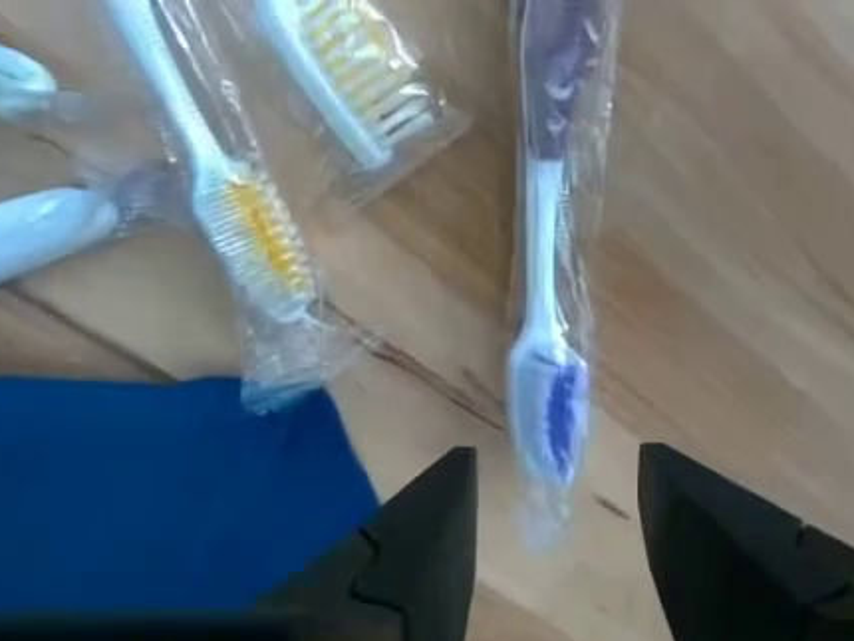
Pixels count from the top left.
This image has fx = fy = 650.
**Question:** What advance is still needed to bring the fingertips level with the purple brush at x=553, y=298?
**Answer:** 1.0 in

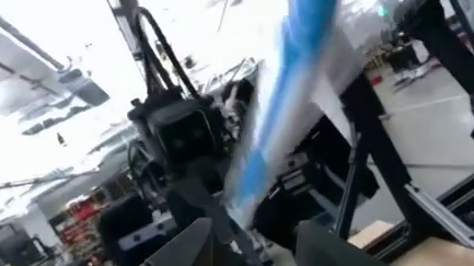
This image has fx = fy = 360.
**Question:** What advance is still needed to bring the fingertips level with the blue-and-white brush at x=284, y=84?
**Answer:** 0.8 in

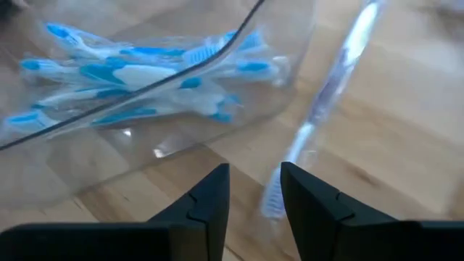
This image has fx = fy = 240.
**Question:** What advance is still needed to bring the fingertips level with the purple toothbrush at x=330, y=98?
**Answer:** 2.5 in

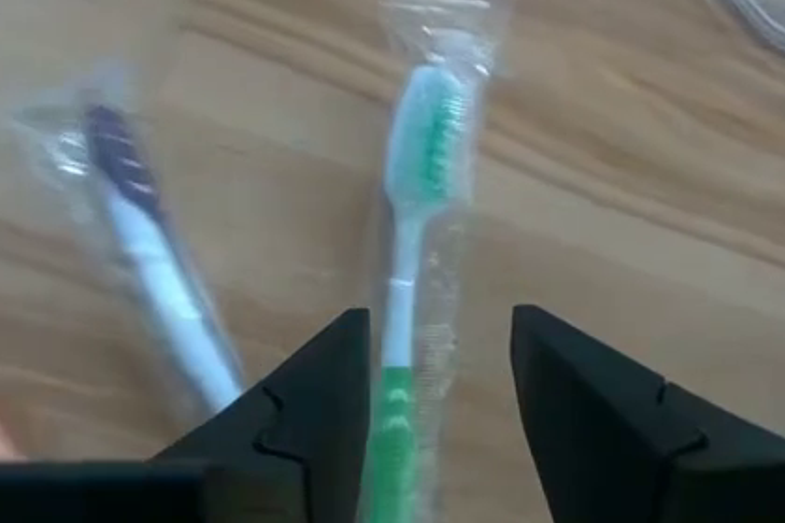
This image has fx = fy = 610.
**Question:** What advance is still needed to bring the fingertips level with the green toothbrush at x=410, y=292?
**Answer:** 1.0 in

